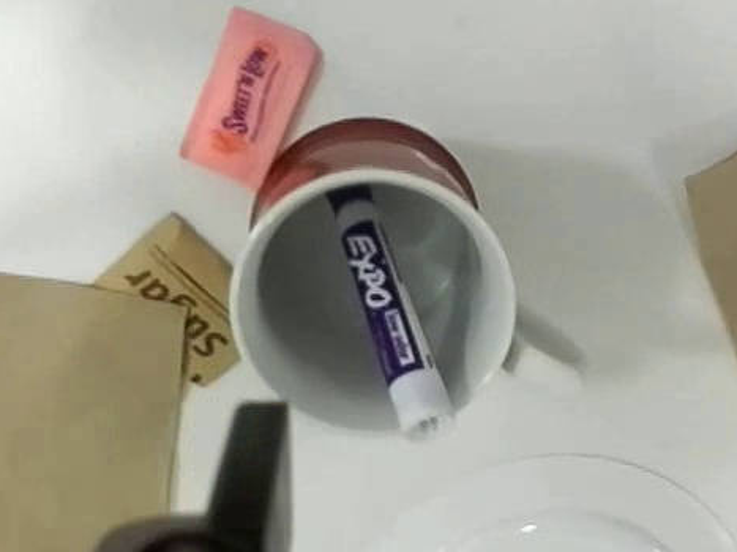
**Question:** Where along the depth axis is the marker located at (387, 302), counting from the camera? No need to be exact.
**Answer:** I'd say 39 centimeters.

**Question:** Could you estimate how far the surface at (166, 220) is from the camera? No need to be exact.
**Answer:** It's 45 centimeters away.

**Question:** Estimate how far from the lens the surface at (79, 507) is. No need to be exact.
**Answer:** Maybe 49 centimeters.

**Question:** What is the depth value of the surface at (444, 215)? No need to be exact.
**Answer:** 45 centimeters from the camera.

**Question:** Tell me if the surface at (606, 205) is beyond 20 centimeters from the camera.
**Answer:** Yes

**Question:** Give me the direct distance from the surface at (166, 220) to the marker located at (387, 302). No need to be exact.
**Answer:** Around 11 centimeters, point to point.

**Question:** Compute the norm of the vector from the surface at (606, 205) to the surface at (403, 221). No need to be exact.
**Answer:** I get 8 centimeters.

